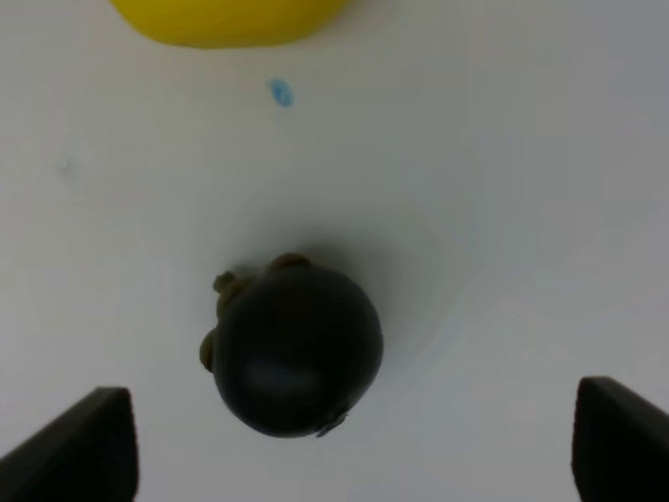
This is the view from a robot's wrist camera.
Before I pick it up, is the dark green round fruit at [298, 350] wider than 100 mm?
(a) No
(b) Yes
a
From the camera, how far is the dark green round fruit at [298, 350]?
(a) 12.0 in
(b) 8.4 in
b
